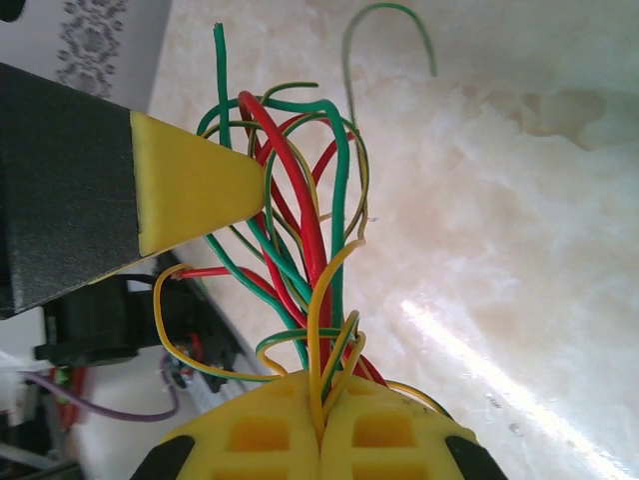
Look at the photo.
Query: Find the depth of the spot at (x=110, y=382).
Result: Approximately 67.7 centimeters.
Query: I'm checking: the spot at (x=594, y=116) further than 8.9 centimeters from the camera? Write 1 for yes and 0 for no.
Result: 1
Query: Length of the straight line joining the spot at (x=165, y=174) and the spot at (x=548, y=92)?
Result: Just about 19.8 centimeters.
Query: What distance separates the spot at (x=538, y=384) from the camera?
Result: Roughly 20.4 centimeters from the viewpoint.
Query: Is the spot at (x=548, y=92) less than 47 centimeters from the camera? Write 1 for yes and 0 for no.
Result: 1
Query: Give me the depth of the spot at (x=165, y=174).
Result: That's 9.7 centimeters.
